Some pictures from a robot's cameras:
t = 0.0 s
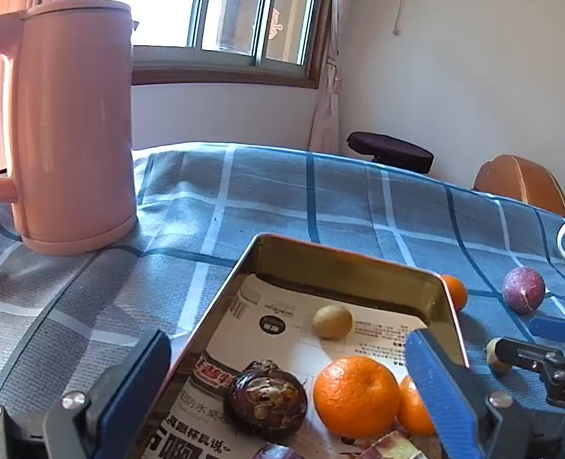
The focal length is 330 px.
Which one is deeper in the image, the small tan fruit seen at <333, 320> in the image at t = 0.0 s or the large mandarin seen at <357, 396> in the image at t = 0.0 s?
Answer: The small tan fruit.
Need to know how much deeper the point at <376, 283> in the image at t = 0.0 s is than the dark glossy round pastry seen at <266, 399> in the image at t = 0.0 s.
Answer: Around 11.0 centimetres.
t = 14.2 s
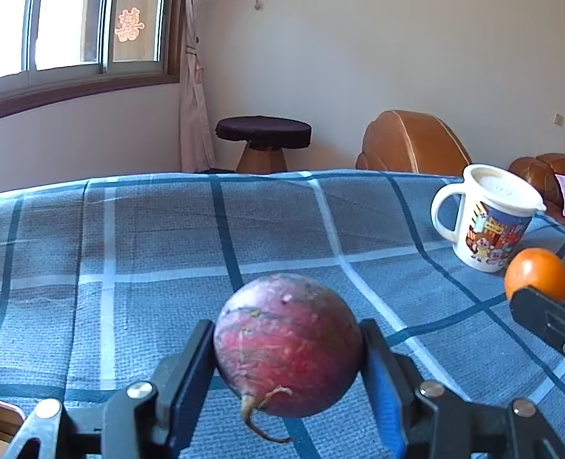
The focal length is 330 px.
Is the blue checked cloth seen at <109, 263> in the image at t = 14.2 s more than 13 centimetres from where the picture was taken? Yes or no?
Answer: Yes.
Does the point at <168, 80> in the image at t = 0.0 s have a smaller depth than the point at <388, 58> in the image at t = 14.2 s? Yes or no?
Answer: Yes.
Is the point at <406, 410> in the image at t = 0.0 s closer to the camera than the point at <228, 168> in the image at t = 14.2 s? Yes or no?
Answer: Yes.
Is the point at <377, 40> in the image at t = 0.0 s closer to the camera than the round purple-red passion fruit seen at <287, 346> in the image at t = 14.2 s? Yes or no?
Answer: No.
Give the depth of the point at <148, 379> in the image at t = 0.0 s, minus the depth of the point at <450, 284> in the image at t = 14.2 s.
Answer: -20.2 centimetres.
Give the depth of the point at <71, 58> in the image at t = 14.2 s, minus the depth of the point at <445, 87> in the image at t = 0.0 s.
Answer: -93.3 centimetres.
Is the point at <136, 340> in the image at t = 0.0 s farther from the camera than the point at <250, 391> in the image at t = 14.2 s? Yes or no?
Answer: Yes.
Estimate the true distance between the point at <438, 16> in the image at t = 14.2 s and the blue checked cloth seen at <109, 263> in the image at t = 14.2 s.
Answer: Around 254.9 centimetres.
